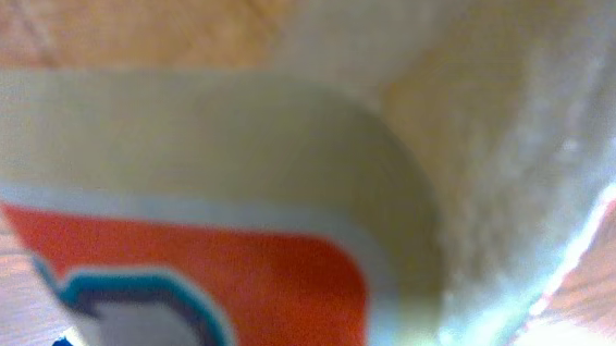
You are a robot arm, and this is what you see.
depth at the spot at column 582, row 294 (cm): 52
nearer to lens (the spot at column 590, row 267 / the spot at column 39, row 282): spot at column 39, row 282
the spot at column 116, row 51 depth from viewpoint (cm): 30
